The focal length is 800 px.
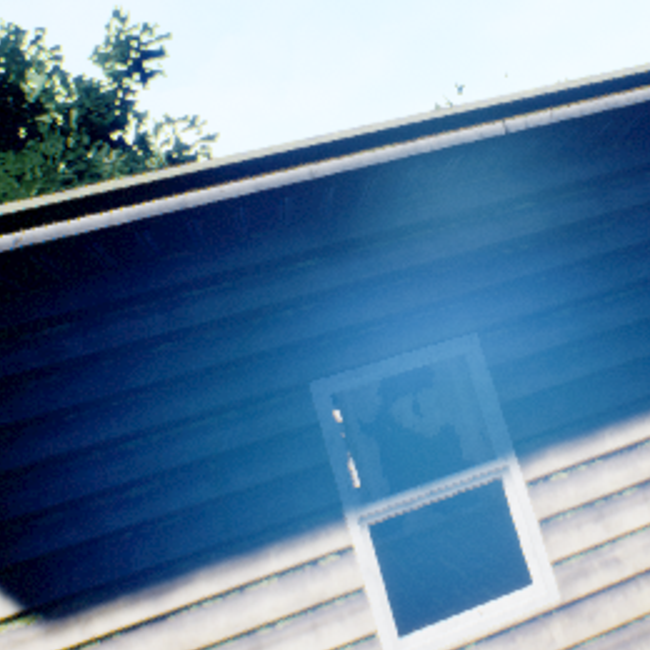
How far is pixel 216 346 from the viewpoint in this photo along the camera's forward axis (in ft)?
15.4

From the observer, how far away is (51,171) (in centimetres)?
3083

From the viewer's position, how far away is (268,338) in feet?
15.4

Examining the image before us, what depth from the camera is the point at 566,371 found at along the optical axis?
15.7 ft

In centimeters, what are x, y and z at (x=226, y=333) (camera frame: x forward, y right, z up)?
(470, -52, -3)

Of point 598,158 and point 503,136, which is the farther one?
point 598,158

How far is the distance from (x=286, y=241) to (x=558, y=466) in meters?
2.10

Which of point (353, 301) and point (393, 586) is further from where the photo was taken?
point (393, 586)

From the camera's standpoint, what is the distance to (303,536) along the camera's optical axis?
4582 mm

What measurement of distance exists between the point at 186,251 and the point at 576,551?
112 inches

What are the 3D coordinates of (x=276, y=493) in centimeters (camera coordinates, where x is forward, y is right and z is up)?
(460, -23, -91)

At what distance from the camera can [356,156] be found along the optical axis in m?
3.60

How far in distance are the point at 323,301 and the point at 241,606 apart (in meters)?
1.69

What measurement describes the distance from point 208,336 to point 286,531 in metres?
1.16

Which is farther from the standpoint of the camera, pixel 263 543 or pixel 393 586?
pixel 393 586

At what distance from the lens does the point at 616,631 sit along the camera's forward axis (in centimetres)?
459

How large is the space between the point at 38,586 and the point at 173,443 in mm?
924

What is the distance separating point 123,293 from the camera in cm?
470

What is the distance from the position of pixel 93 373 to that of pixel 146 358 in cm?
28

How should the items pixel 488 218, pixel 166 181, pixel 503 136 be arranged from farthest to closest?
pixel 488 218
pixel 503 136
pixel 166 181

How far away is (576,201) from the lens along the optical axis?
492 cm

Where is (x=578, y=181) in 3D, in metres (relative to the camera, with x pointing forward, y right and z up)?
(4.93, 1.65, 0.94)

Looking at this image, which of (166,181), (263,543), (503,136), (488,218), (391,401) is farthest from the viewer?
(391,401)
